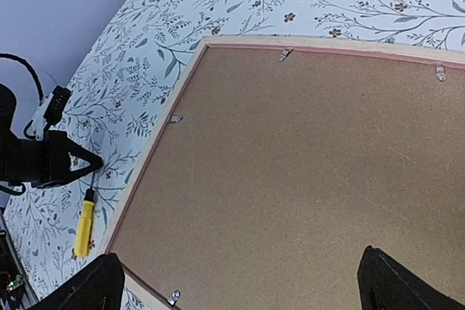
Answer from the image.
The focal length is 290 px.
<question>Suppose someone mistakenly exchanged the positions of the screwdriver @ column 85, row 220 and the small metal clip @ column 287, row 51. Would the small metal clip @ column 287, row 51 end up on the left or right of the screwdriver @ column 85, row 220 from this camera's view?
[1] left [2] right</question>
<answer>1</answer>
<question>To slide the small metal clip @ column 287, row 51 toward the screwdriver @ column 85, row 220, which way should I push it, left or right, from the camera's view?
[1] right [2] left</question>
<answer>2</answer>
